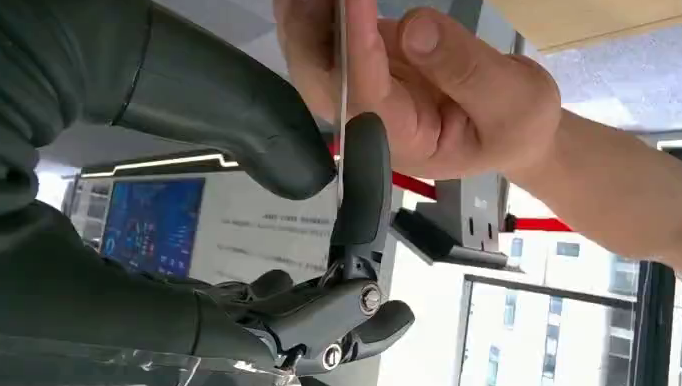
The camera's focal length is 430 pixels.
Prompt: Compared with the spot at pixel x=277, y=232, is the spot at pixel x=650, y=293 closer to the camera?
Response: yep

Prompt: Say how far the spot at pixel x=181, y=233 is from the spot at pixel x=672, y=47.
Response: roughly 482 cm

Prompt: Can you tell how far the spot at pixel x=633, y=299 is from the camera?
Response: roughly 293 cm

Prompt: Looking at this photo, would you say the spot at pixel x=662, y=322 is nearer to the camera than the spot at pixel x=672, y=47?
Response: nope

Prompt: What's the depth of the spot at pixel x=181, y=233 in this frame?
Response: roughly 515 cm

